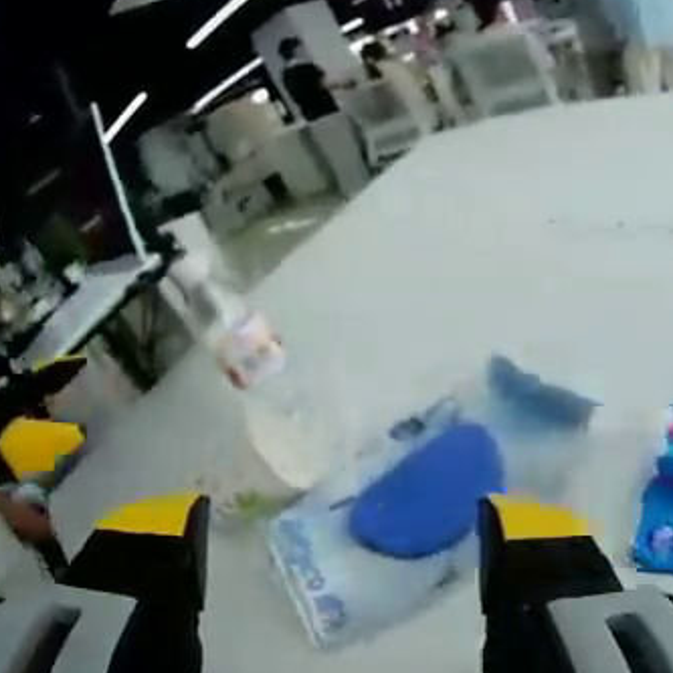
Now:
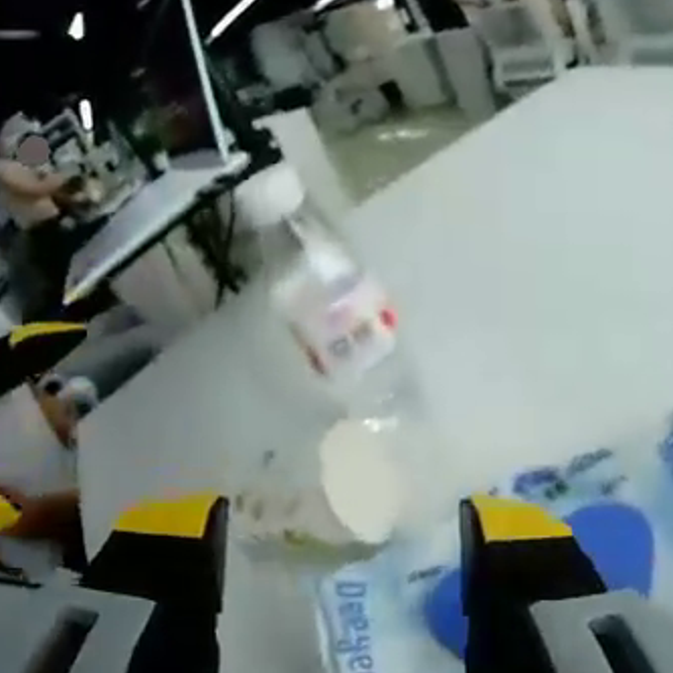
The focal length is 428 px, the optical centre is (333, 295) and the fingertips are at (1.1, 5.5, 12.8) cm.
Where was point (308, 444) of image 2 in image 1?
[243, 437]
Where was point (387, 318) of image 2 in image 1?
[278, 340]
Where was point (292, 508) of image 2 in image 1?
[239, 478]
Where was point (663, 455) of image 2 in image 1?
[489, 386]
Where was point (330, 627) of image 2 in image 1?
[281, 549]
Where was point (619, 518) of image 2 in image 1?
[467, 434]
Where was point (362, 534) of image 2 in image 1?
[297, 485]
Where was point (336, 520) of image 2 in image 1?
[278, 480]
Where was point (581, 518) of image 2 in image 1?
[438, 442]
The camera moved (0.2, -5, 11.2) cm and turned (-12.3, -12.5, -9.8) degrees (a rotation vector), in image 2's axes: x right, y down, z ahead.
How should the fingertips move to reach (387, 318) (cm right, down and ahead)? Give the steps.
Match in image 1: (278, 340)
Lens distortion: small
Without the rotation = (278, 340) rotated by (12.3, 12.5, 9.8) degrees = (373, 246)
Disparity in y = 246 - 318 = -72 px
Pixels from centre = 246 - 295 = -49 px
Depth = (focal length * move down - pixels from centre * move ahead) / disparity = (428 * (-5) - (-49) * 11.2) / (-72) = (-2140 - (-548.8)) / (-72) = -1591.2 / (-72) = 22.1 cm
Right of the camera = (x - centre x) * depth / focal length = (387 - 333) * 22.1 / 428 = 2.8 cm
Down from the camera = (y - centre y) * depth / focal length = (318 - 295) * 22.1 / 428 = 1.2 cm
Offset = (right, down, depth) - fingertips = (2.8, 1.2, 22.1) - (1.1, 5.5, 12.8) = (1.7, -4.3, 9.3) cm
Between the fingers? no
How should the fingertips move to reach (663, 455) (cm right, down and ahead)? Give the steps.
Match in image 1: (489, 386)
Lens distortion: too large to triangulate
Depth ~ 15.5 cm
Right of the camera ~ 16.5 cm
Down from the camera ~ 8.0 cm
Offset = (right, down, depth) - fingertips = (16.5, 8.0, 15.5) - (1.1, 5.5, 12.8) = (15.4, 2.5, 2.7) cm
Between the fingers? no
